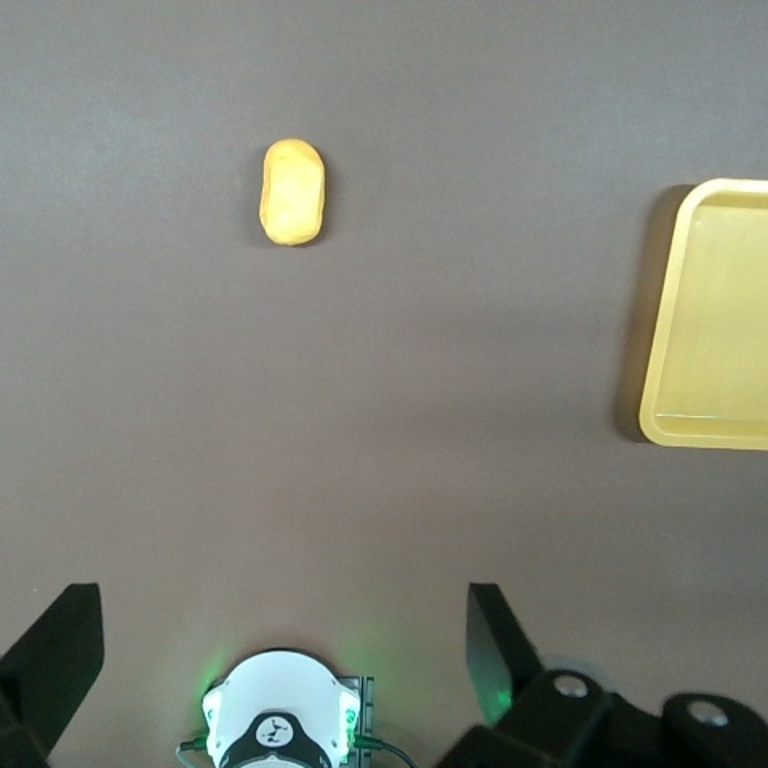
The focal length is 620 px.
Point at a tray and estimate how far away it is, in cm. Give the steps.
Position in the image: (741, 351)
Opposite edges: (735, 447), (746, 181)
Span in pixels = √((746 - 735)² + (447 - 181)²) = 266 px
Physical span ≈ 26.3 cm
Depth = focal length · physical span / span in pixels = 620 · 26.3 / 266 = 61.3 cm
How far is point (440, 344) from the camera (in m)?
0.628
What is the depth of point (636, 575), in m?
0.688
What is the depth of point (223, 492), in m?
0.671
